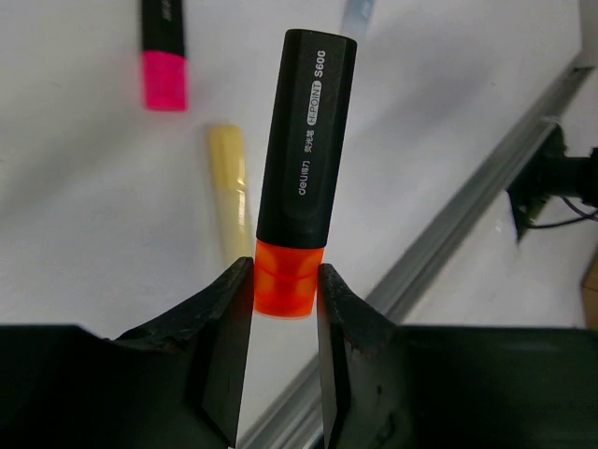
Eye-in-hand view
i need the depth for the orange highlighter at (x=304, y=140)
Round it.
Somewhere near 13 cm.
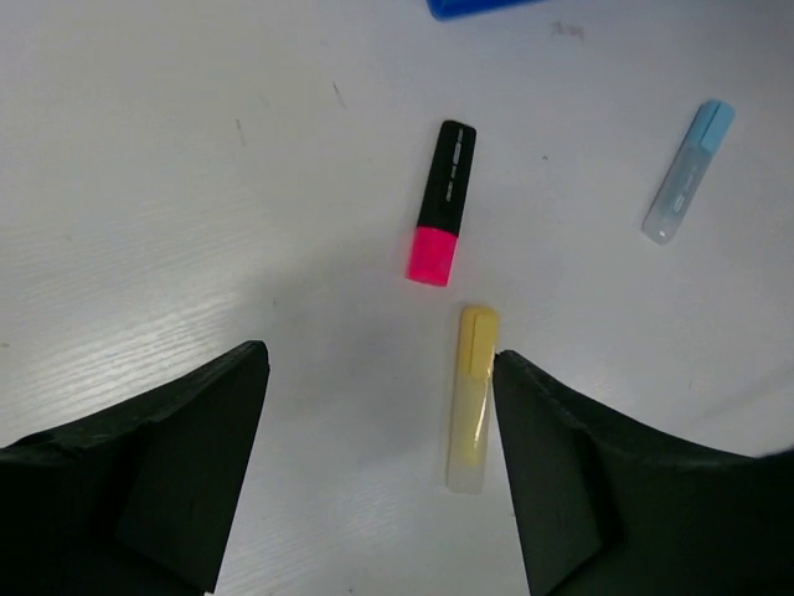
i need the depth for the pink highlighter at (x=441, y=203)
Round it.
Somewhere near 30 cm.
